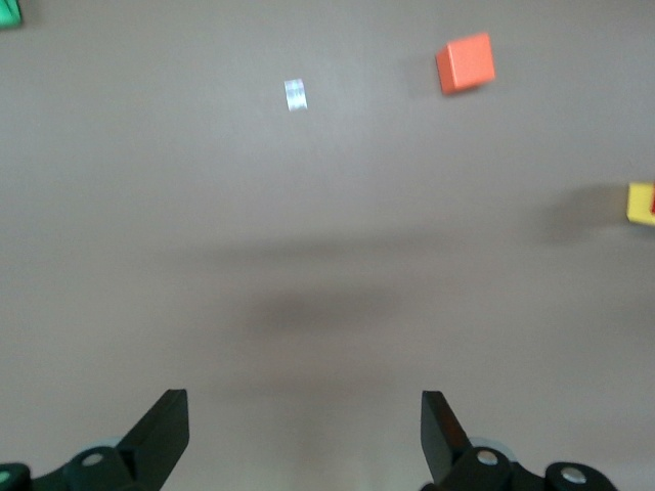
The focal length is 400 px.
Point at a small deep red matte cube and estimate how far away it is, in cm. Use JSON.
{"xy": [465, 61], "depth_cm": 46.0}
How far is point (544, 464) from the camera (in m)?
0.644
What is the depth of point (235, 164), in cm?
52.3
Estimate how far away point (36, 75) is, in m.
0.489
